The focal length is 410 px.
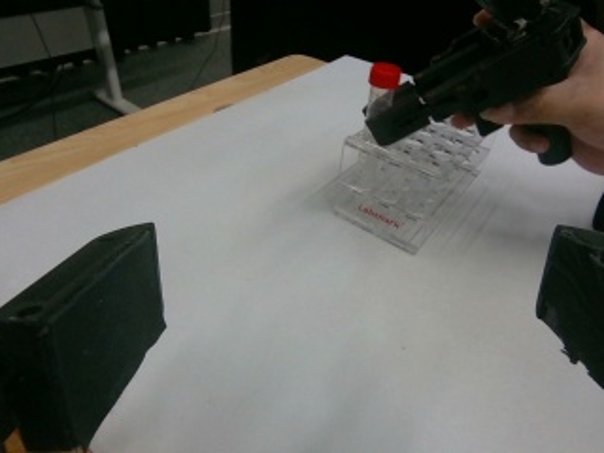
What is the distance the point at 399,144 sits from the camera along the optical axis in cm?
31.4

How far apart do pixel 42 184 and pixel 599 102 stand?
45.0 cm

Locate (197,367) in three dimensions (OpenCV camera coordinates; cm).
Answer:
(-6.0, 8.1, 23.8)

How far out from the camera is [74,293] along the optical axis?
6.5 centimetres

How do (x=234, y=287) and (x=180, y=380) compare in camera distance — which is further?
(x=234, y=287)

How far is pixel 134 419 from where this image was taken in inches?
8.38

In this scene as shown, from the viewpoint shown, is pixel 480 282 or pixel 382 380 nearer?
pixel 382 380

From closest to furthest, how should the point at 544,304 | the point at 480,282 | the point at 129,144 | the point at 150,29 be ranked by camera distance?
1. the point at 544,304
2. the point at 480,282
3. the point at 129,144
4. the point at 150,29

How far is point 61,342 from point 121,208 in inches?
11.87

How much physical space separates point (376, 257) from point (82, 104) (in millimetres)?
1863

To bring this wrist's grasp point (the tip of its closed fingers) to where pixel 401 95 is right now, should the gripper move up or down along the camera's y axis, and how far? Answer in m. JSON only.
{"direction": "up", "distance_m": 0.101}

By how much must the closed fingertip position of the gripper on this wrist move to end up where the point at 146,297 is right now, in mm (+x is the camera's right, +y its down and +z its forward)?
(-44, 7, -28)

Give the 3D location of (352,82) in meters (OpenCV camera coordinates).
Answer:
(0.071, -0.206, 0.582)

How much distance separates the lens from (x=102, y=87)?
1.915 m

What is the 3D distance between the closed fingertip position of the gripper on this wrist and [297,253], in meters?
0.202

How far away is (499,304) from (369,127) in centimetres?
15.7

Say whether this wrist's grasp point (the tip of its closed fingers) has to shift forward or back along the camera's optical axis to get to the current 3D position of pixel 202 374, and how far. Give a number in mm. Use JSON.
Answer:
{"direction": "forward", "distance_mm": 122}

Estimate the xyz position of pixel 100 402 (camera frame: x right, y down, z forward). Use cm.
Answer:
(-3.5, 3.1, 7.1)

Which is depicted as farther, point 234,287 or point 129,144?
point 129,144

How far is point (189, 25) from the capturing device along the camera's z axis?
2.409 m

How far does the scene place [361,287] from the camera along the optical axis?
29.2cm

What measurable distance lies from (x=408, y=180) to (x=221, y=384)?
185 millimetres

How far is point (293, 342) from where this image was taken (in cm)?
25.4

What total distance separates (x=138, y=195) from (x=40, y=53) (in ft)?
5.035

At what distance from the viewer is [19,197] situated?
13.42 inches

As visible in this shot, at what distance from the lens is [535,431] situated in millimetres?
221

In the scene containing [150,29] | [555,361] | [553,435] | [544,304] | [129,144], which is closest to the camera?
[544,304]
